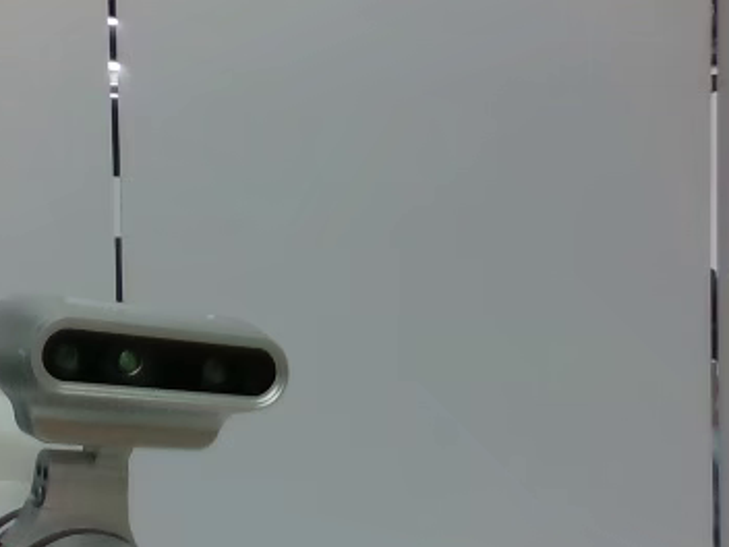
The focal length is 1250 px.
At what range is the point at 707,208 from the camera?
34.51 inches

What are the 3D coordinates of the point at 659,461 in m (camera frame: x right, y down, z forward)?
(0.202, 0.129, 0.868)

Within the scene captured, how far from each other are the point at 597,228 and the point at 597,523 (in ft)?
0.66

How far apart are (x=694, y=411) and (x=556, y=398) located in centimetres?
9.9

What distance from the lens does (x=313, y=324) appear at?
0.82m

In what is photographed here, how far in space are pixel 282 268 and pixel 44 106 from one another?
182 millimetres

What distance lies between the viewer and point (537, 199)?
2.802ft

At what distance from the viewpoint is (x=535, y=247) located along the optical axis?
85.3cm

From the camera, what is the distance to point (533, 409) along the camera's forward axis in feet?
2.79

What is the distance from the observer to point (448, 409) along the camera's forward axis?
2.757 ft

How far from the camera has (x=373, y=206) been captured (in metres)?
0.83

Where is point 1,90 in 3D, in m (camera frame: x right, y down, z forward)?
(-0.228, -0.115, 0.788)

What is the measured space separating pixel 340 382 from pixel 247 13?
0.25 metres

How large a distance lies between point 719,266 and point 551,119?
0.15 meters

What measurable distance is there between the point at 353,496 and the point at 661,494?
0.21m

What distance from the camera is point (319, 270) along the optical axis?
82.5cm

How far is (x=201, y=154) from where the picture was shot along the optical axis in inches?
31.98

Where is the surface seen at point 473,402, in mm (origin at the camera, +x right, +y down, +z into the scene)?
(73, 87, 843)
